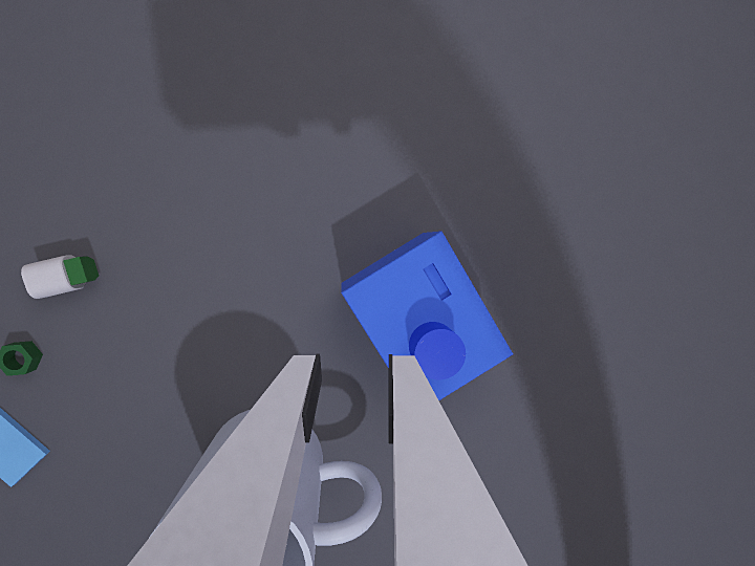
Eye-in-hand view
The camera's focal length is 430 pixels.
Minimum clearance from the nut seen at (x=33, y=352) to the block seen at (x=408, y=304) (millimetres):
199mm
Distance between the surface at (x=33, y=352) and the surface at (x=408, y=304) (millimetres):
241mm
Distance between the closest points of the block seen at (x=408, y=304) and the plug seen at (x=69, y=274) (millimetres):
154mm
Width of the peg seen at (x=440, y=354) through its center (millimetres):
27mm
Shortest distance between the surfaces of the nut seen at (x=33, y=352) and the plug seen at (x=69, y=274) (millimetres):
33mm
